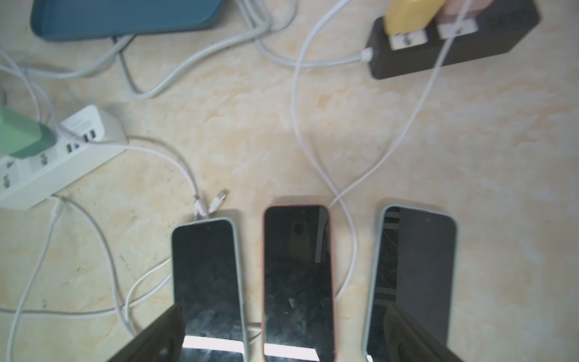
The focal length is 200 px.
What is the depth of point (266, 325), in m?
0.202
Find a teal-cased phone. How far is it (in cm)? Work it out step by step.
Position in the image: (206, 275)
Edge pixels: (173, 296), (242, 288)
Size in the image = √((242 - 173)² + (296 - 288)²) = 69 px
Actual size ≈ 7.4 cm
Depth = focal length × actual size / size in the image = 200 × 7.4 / 69 = 21.4 cm
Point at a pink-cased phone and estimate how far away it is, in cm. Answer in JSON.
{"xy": [297, 275], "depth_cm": 20.3}
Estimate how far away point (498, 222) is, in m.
0.200
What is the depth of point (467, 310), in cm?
19.3
